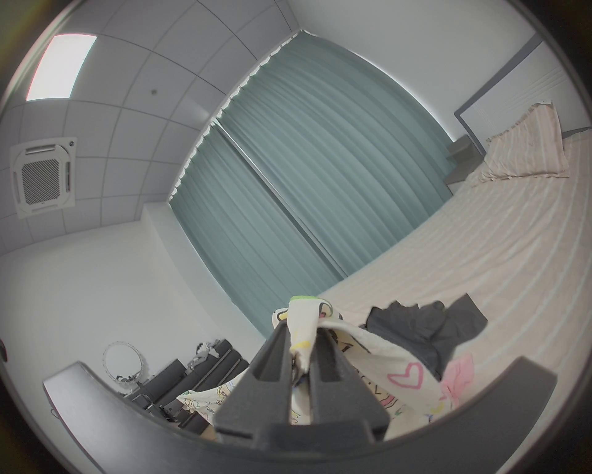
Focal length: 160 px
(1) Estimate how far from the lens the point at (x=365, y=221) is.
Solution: approx. 56.2 inches
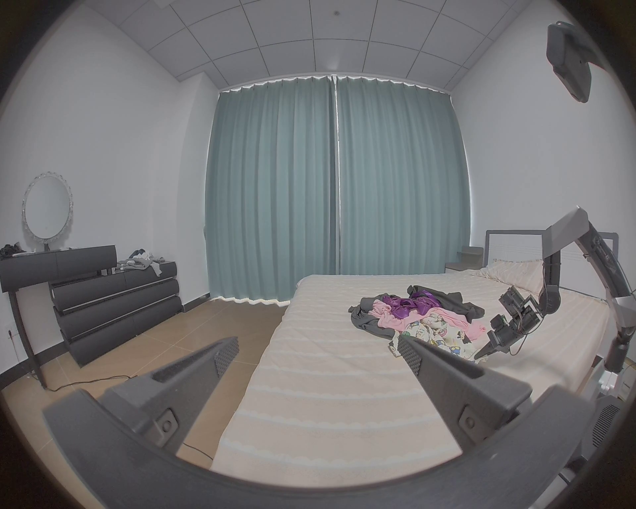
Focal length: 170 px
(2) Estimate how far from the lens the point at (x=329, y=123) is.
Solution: approx. 65.9 inches
